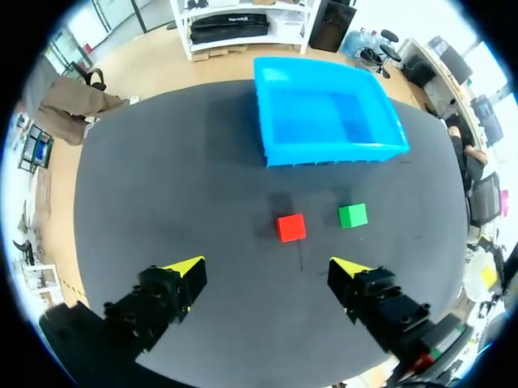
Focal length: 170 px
What does the red cube at (290,226) measure across (cm)? Tell me briefly. Somewhere near 3.3 centimeters.
Along the viewing direction, how far away is the red cube at (290,226) (cm)? Tell me briefly. Roughly 20.0 centimeters from the viewpoint.
What distance is there between the blue box at (275,152) and the red cube at (290,226) (cm)? Tell me briefly. About 8.8 centimeters apart.
please estimate depth for the green cube at (353,214)
Answer in cm. Tell me briefly. Its depth is about 20.7 centimeters.
